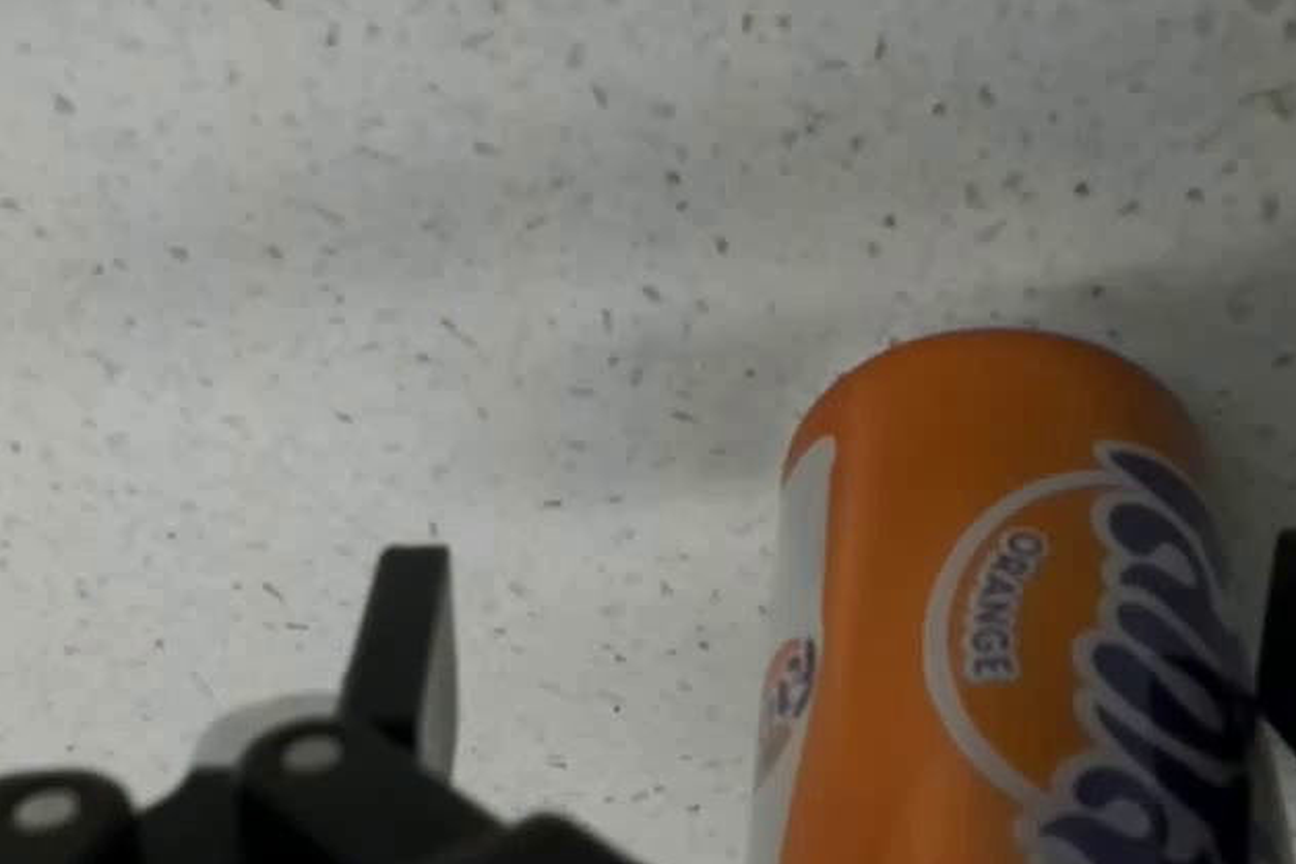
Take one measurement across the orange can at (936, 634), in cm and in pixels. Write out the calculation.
True size ≈ 4.8 cm
Endpoints: (774, 642), (1233, 620)
Apparent size = √((1233 - 774)² + (642 - 620)²) = 460 px
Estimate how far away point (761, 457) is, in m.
0.204
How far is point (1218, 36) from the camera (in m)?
0.156
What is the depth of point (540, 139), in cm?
17.9
